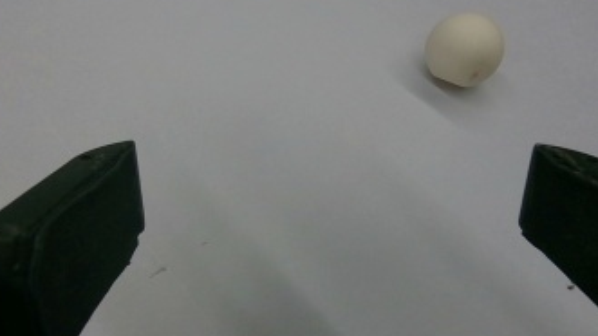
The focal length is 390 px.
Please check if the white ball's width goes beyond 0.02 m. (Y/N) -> Y
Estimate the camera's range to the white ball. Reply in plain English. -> The white ball sits about 0.198 m away.
